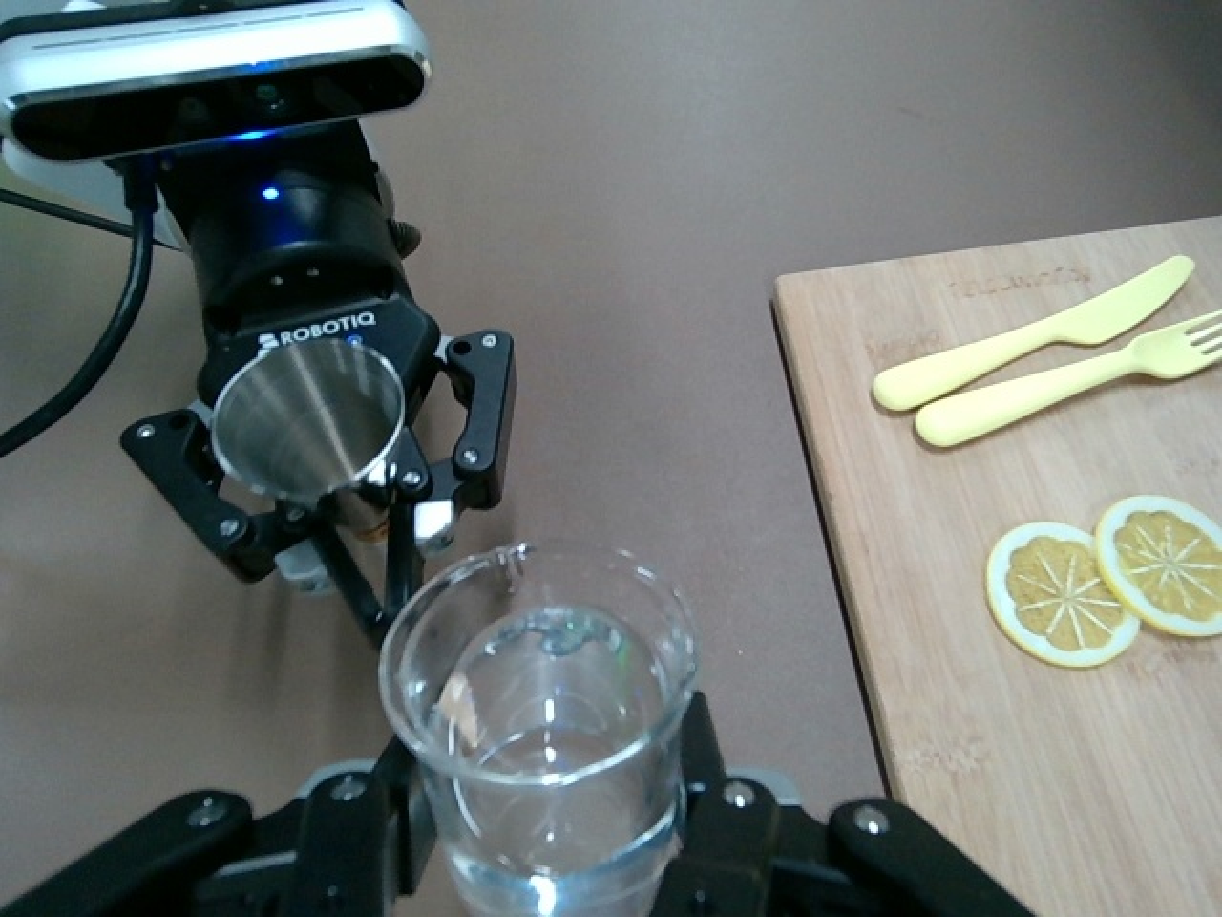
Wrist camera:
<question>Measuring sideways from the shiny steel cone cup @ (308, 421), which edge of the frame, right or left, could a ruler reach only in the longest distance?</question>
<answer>Right</answer>
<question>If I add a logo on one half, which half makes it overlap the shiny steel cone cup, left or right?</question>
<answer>Left</answer>
